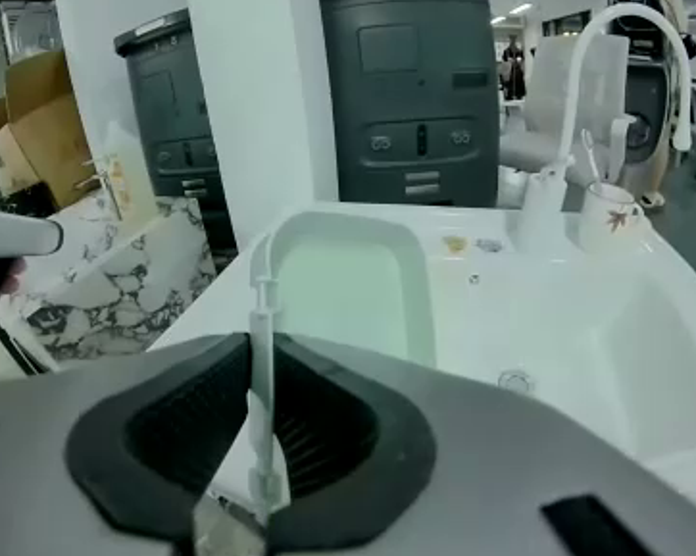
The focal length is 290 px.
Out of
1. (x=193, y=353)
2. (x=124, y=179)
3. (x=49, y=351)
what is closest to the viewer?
(x=193, y=353)

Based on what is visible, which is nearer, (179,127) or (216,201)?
(179,127)

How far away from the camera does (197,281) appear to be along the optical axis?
2.215ft

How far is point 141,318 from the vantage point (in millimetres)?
503

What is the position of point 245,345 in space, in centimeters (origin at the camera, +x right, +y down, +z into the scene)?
(-3.7, 2.6, 10.6)

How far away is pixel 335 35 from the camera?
574 mm

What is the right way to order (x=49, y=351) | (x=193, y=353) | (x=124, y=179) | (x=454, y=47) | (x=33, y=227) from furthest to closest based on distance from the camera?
(x=454, y=47) > (x=124, y=179) > (x=49, y=351) > (x=33, y=227) > (x=193, y=353)

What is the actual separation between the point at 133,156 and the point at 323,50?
51.6cm

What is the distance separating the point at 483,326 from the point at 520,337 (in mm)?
42

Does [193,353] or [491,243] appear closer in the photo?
[193,353]

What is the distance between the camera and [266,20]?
1.147 feet

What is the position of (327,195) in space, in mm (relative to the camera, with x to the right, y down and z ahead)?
(-43, -192, 665)

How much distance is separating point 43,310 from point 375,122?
84.0cm

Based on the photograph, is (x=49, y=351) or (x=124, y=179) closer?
(x=49, y=351)

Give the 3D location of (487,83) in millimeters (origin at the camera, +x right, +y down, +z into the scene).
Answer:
(420, -498, 685)

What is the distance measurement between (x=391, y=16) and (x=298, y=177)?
498 millimetres

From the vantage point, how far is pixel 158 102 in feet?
2.401

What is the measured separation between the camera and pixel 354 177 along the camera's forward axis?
814mm

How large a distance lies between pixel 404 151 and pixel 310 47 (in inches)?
16.06

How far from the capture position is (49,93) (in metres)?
0.593

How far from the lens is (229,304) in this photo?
0.354 m

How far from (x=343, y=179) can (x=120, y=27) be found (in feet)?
3.971

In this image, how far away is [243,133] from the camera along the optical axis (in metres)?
0.491
